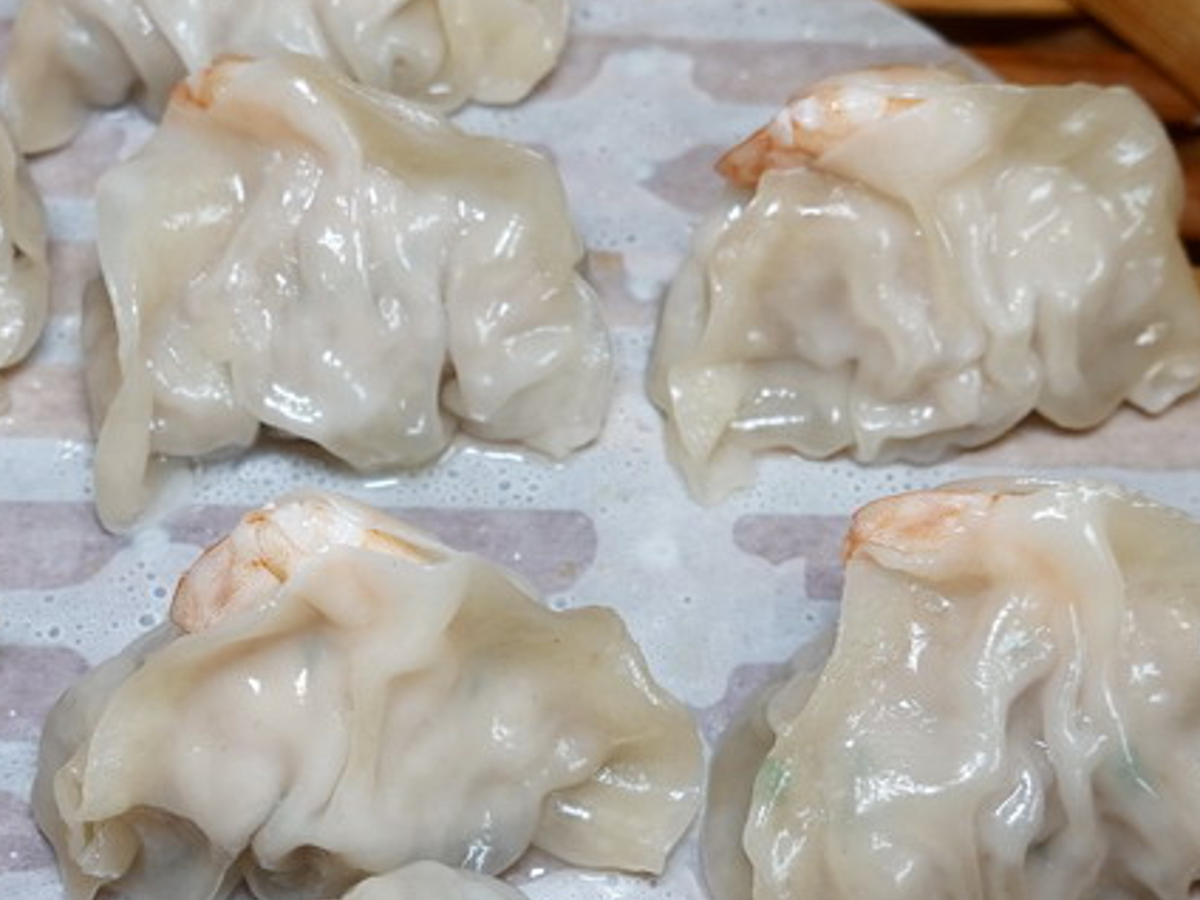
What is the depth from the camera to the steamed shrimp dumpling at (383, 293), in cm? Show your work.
Edge pixels: (85, 333), (608, 333)
True span parallel to the image plane ≈ 5.6 cm
Span in the image = 608 − 85 = 523 px
Focal length ≈ 2260 px
Depth = focal length × true span ÷ span in the image = 2260 × 5.6 ÷ 523 = 24.2 cm
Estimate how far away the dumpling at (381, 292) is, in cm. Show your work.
Edge pixels: (86, 330), (608, 330)
True span parallel to the image plane ≈ 5.6 cm
Span in the image = 608 − 86 = 522 px
Depth = focal length × true span ÷ span in the image = 2260 × 5.6 ÷ 522 = 24.2 cm
